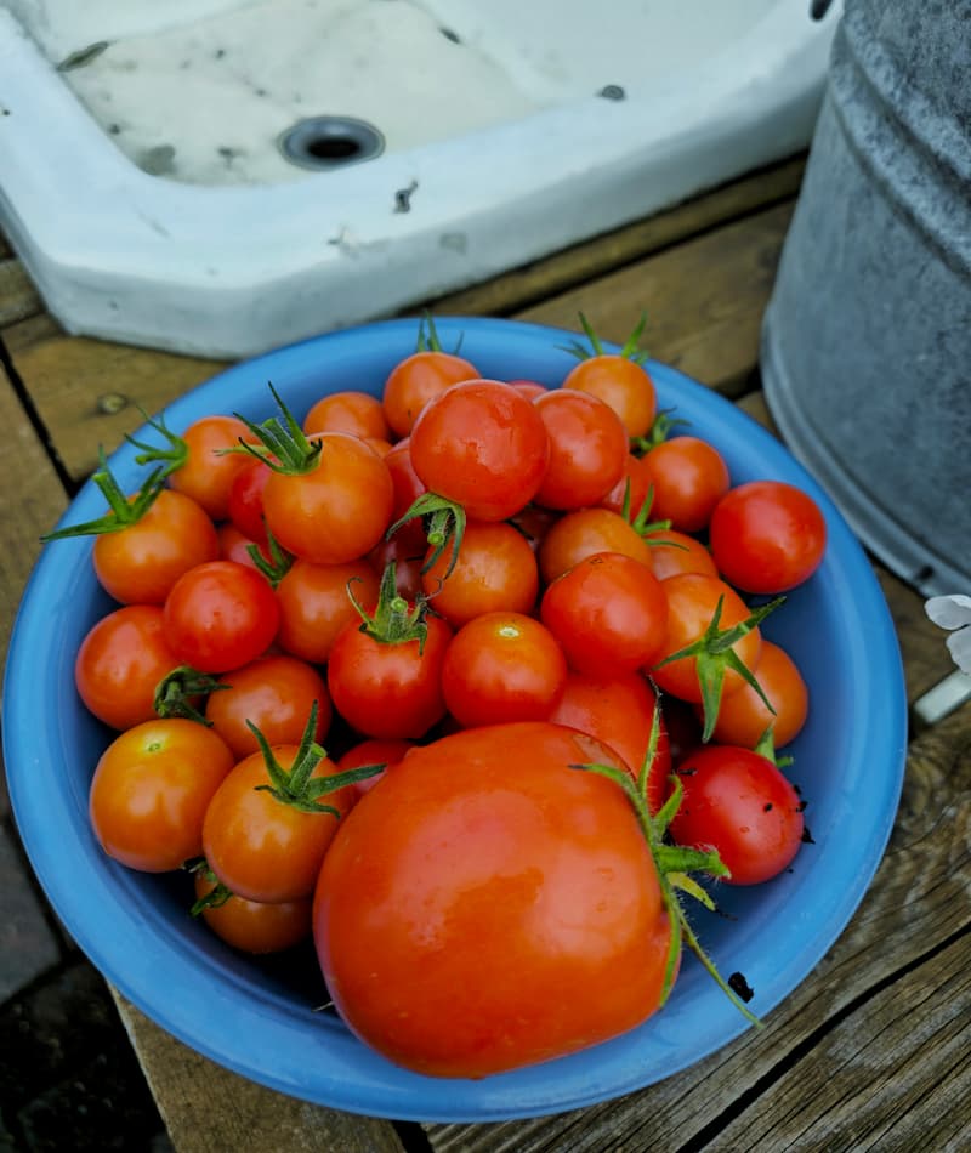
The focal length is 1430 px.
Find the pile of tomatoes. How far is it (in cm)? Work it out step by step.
Pixel: (453, 692)
Edge pixels: (52, 534), (793, 789)
Apparent size = √((793 - 52)² + (789 - 534)²) = 784 px
Physical size ≈ 19.9 cm
Distance from the camera = focal length · physical size / apparent size = 1430 · 19.9 / 784 = 36.3 cm
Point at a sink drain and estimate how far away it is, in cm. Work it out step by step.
Pixel: (330, 142)
Edge pixels: (279, 145), (384, 140)
Apparent size = √((384 - 279)² + (145 - 140)²) = 105 px
Physical size ≈ 5.0 cm
Distance from the camera = focal length · physical size / apparent size = 1430 · 5.0 / 105 = 68.1 cm
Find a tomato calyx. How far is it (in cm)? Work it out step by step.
Pixel: (721, 660)
Edge pixels: (702, 739), (776, 597)
Apparent size = √((776 - 702)² + (739 - 597)²) = 160 px
Physical size ≈ 4.1 cm
Distance from the camera = focal length · physical size / apparent size = 1430 · 4.1 / 160 = 36.6 cm
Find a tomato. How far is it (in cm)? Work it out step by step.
Pixel: (492, 904)
Edge pixels: (358, 1035), (618, 766)
Apparent size = √((618 - 358)² + (1035 - 766)²) = 374 px
Physical size ≈ 8.0 cm
Distance from the camera = focal length · physical size / apparent size = 1430 · 8.0 / 374 = 30.6 cm
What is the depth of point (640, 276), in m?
0.560
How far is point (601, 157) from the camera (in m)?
0.536
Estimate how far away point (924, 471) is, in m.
0.437
